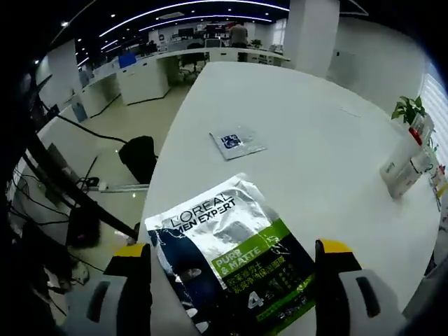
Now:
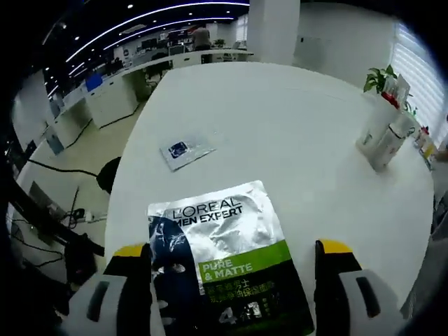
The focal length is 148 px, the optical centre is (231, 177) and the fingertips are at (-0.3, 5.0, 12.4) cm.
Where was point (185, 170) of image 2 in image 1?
[238, 162]
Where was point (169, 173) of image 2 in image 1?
[222, 161]
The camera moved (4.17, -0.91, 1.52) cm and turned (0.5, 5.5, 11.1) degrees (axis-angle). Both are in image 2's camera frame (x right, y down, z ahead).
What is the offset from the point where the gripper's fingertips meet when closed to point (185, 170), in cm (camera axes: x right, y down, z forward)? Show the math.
Same point in image 1: (238, 162)
Lens distortion: small
With the camera's turn undone = (238, 162) rotated by (-0.5, -5.5, -11.1) degrees = (221, 164)
Parallax in x = 221 - 185 = 36 px
Pixels from centre = 221 - 231 = -10 px
Depth = (focal length * move right - pixels from centre * move ahead) / parallax = (148 * 4.17 - (-10) * 1.52) / 36 = (617.16 - (-15.2)) / 36 = 632.36 / 36 = 17.6 cm
Right of the camera = (x - centre x) * depth / focal length = (185 - 231) * 17.6 / 148 = -5.5 cm
Down from the camera = (y - centre y) * depth / focal length = (170 - 177) * 17.6 / 148 = -0.8 cm
From the fingertips = (right, down, depth) - fingertips = (-5.5, -0.8, 17.6) - (-0.3, 5.0, 12.4) = (-5.2, -5.8, 5.2) cm
Between the fingers? no
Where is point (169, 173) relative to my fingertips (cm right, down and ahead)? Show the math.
Same point in image 1: (222, 161)
Lens distortion: too large to triangulate
Depth ~ 16.6 cm
Right of the camera ~ -7.4 cm
Down from the camera ~ -0.5 cm
From the fingertips = (right, down, depth) - fingertips = (-7.4, -0.5, 16.6) - (-0.3, 5.0, 12.4) = (-7.1, -5.5, 4.2) cm
Between the fingers? no
